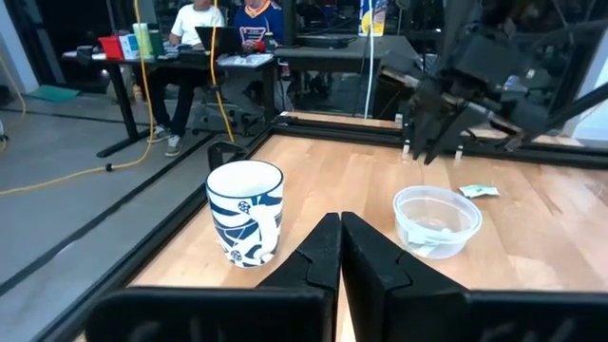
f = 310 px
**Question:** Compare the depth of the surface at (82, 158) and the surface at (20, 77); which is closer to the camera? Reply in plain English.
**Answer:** The surface at (82, 158) is nearer.

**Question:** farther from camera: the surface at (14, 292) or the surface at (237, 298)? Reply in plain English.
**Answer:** The surface at (14, 292) is further.

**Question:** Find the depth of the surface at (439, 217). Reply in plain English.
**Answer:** Roughly 0.43 m.

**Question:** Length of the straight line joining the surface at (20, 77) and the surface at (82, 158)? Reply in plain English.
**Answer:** About 2.26 m, straight-line.

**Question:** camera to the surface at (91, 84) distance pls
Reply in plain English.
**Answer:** About 4.15 m.

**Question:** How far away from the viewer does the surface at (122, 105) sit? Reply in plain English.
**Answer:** I'd say 2.75 m.

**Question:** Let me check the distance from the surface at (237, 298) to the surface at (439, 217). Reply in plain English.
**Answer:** The distance is about 0.44 m.

